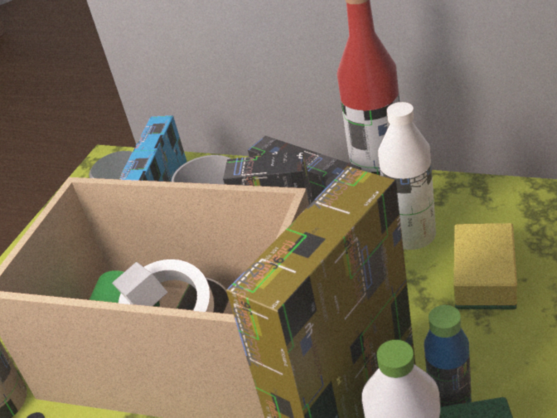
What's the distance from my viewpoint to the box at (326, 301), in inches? around 26.8 inches
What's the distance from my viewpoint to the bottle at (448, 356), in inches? around 30.5 inches
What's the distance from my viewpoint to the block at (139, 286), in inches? around 33.8 inches
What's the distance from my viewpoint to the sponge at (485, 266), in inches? around 36.7 inches
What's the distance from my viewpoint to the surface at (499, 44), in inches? around 44.1 inches
